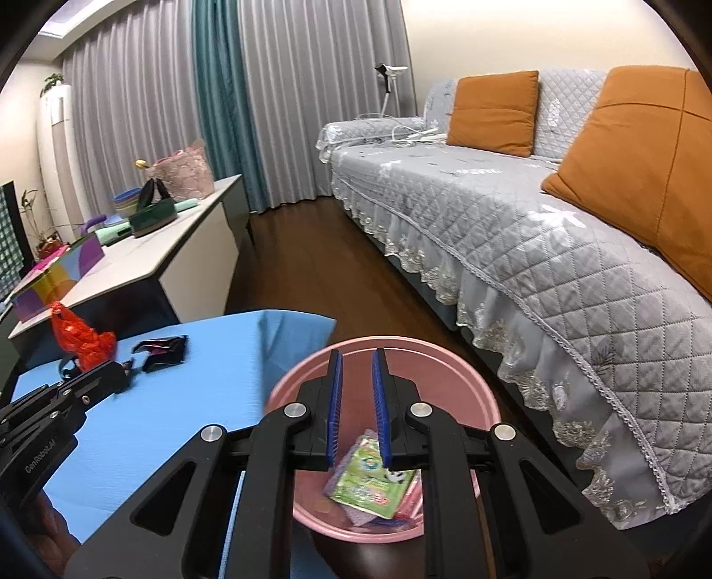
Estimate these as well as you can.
- Is the green wrapper near [369, 483] set back farther from the camera than the spot at [132, 256]? True or false?
= False
- Give me the direct distance from the spot at [178, 267] to the spot at [132, 256]. Use millimetres. Number only.
= 128
- Distance of the grey quilted sofa near [534, 232] from the lens, in millimetres? Number only.
= 311
- Relative to the blue table near [177, 392], how far back does the spot at [278, 86] sit, in millimetres? Number only.
= 1330
- distance from camera to the pink bin near [445, 369], in millimetres? Number only.
= 316
- Is the spot at [256, 373] more distant from the camera than 130 millimetres? True or false?
= True
